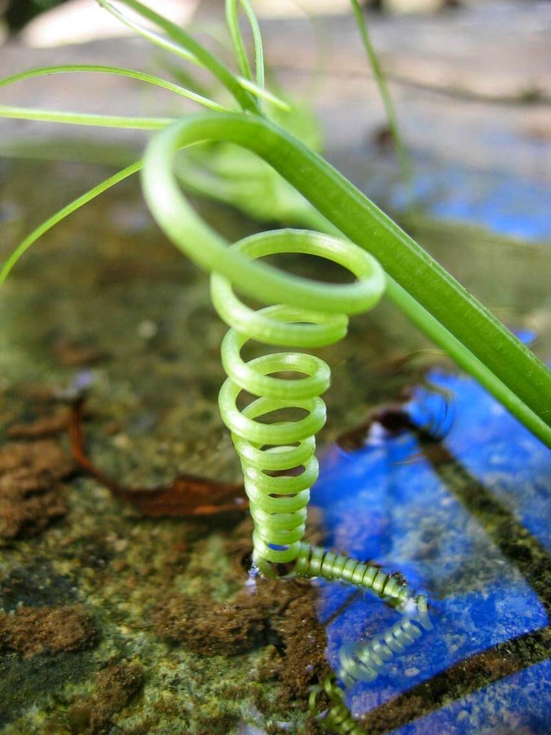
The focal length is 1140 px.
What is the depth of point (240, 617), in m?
0.144
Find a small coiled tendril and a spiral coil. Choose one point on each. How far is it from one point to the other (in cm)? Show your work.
Small coiled tendril: pixel (351, 574), depth ≈ 14.7 cm
Spiral coil: pixel (279, 392), depth ≈ 12.6 cm
Offset in the image plane ≈ 2.6 cm
Depth offset = 14.7 − 12.6 = 2.1 cm
Distance = √(offset in the image plane² + depth offset²) = √(2.6² + 2.1²) = 3.3 cm
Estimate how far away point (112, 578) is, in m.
0.153
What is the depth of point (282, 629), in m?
0.142
